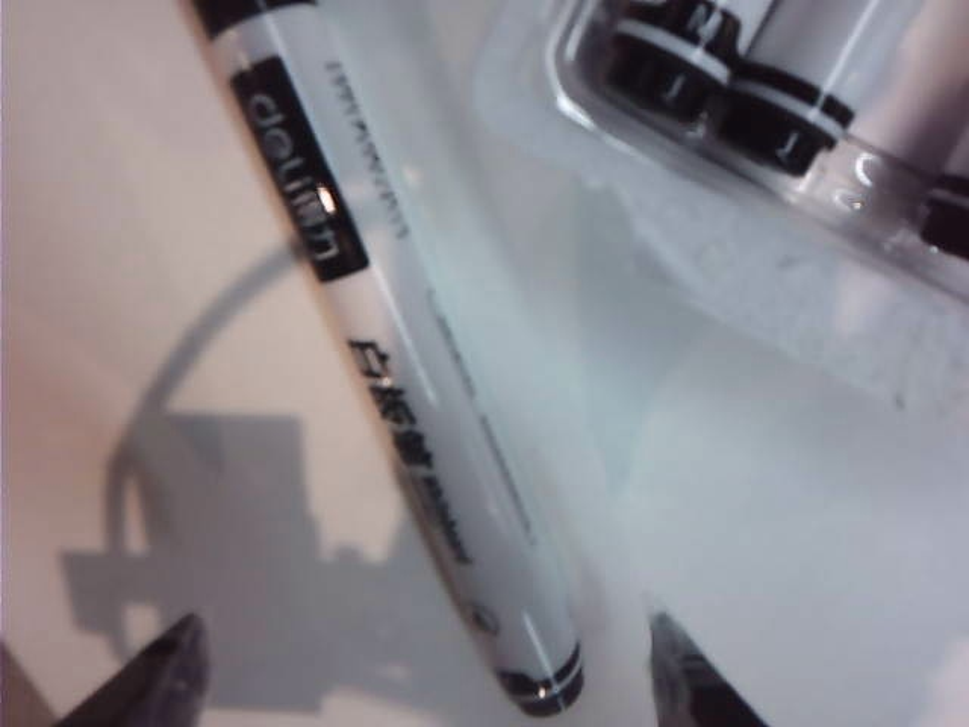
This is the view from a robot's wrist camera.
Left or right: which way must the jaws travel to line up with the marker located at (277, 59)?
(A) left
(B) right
(A) left
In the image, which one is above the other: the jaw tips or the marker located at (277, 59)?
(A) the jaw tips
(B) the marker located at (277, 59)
(B) the marker located at (277, 59)
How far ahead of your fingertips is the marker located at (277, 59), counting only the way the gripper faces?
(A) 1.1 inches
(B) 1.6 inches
(A) 1.1 inches
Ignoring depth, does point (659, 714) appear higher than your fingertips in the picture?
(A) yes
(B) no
(B) no
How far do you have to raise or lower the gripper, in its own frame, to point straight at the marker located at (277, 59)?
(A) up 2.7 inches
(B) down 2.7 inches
(A) up 2.7 inches
